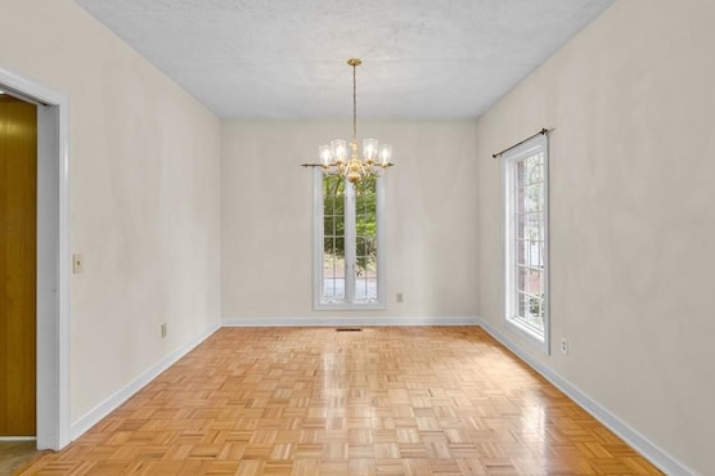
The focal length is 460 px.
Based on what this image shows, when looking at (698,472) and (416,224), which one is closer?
(698,472)

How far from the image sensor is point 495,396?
3.48 m

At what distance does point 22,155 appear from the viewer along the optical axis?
268 centimetres

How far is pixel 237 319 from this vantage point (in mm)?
5951

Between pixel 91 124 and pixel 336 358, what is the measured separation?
2.90 meters

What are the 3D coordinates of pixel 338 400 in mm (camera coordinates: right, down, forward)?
(-139, 1188, 3389)

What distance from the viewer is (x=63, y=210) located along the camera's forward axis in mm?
2642

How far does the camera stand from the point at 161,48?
3.46 m

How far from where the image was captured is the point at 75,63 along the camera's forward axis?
2777 mm

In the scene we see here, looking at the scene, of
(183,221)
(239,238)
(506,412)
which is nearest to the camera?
(506,412)

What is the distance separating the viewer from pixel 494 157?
531cm

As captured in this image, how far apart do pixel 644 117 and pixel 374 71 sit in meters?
2.21

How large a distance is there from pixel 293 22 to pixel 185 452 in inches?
108

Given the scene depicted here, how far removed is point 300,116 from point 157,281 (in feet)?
9.09

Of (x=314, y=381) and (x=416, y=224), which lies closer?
(x=314, y=381)

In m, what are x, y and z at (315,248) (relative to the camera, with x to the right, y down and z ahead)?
(-0.55, 0.14, 6.00)

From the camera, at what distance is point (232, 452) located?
2.63m

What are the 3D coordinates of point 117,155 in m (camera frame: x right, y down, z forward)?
(-1.74, -0.60, 3.27)

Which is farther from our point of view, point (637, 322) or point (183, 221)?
point (183, 221)

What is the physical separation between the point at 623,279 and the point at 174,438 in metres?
2.90

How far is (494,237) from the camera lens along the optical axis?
5395 mm

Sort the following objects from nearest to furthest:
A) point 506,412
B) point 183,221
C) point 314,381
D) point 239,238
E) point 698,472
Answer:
point 698,472 < point 506,412 < point 314,381 < point 183,221 < point 239,238

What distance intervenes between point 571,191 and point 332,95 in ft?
8.45
